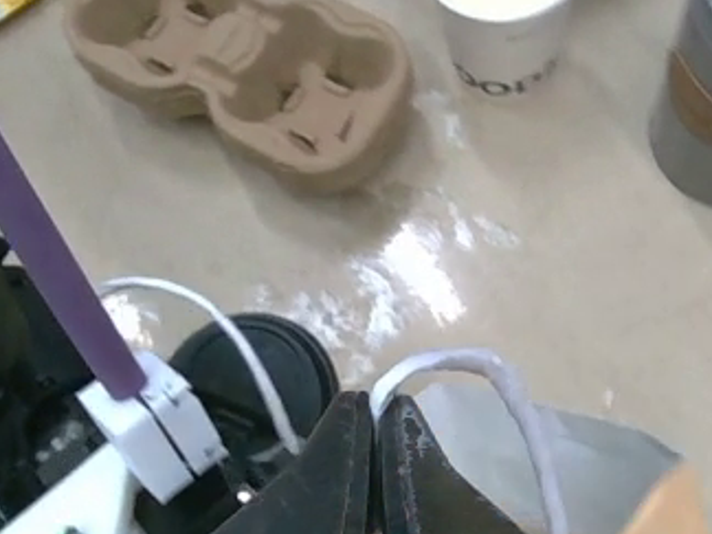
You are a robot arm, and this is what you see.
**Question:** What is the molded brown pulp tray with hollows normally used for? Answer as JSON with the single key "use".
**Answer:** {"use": "holding and carrying drinks"}

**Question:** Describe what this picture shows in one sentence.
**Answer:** A robot gripper with dark jaws and white cables is seen above a beige surface holding a brown pulp drink carrier, a white paper cup and a grey cup with a brown band.

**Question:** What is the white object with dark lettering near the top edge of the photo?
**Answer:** It is a paper cup.

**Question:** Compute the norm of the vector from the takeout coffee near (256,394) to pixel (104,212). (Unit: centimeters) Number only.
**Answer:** 23.2

